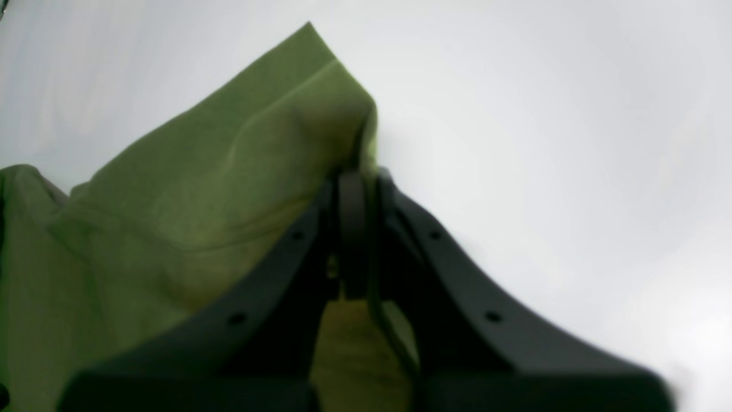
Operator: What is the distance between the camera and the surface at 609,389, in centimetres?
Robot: 3.9 centimetres
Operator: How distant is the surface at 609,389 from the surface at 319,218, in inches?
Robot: 2.6 inches
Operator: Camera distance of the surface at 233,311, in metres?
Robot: 0.059 metres
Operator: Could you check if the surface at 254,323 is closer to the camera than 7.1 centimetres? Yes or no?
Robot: Yes
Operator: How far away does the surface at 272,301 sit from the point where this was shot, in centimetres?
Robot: 6.1 centimetres
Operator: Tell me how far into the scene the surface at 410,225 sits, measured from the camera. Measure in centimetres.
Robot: 8.2 centimetres
